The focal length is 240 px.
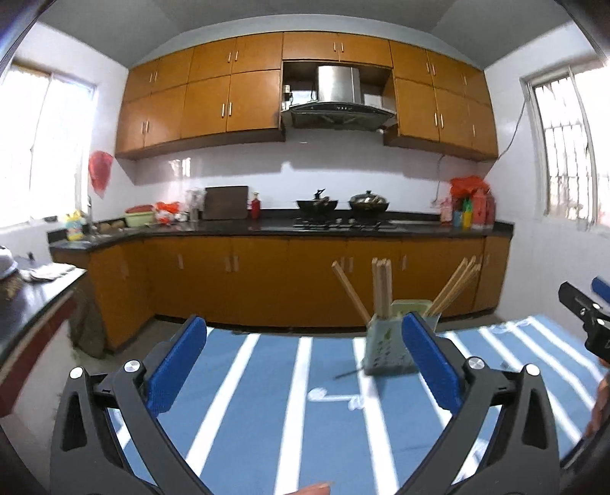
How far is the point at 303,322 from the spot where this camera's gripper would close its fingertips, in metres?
1.608

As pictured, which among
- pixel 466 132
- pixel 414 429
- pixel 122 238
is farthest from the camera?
pixel 466 132

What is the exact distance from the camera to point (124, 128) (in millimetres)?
1534

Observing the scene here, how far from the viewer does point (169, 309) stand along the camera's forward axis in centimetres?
165.5

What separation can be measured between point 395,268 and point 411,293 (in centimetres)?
25.8

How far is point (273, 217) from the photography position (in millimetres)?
2047

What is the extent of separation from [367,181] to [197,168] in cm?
160.1

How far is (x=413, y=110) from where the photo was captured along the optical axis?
1.527m

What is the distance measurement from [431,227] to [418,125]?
0.851 meters

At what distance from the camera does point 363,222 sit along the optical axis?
173.7 centimetres

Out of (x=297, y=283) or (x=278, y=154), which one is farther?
(x=278, y=154)

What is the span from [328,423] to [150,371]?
14.01 inches

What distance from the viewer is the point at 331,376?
426mm

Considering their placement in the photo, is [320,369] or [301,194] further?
[301,194]

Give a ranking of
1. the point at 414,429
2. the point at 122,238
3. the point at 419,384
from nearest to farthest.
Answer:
the point at 414,429
the point at 419,384
the point at 122,238

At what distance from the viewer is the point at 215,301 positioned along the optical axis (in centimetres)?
162.6

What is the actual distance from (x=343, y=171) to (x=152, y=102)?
6.232ft

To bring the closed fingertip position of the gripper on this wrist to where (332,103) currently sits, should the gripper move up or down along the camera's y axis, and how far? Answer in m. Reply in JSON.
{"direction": "up", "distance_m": 1.054}

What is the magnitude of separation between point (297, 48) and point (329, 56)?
0.878 ft

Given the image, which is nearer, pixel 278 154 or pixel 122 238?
pixel 122 238

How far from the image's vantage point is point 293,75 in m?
1.707

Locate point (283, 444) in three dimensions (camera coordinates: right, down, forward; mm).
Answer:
(-31, 297, 259)

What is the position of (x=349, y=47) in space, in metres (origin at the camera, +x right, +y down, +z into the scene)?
(0.374, -1.671, 1.410)

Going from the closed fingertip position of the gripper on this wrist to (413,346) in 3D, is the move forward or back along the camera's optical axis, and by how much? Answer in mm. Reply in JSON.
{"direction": "back", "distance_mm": 35}

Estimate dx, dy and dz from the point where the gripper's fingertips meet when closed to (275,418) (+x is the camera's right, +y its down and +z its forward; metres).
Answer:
(-0.048, 0.250, 0.184)

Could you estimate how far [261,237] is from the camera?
1521 millimetres

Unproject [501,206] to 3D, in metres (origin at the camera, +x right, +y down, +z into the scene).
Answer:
(1.880, -0.388, 1.638)
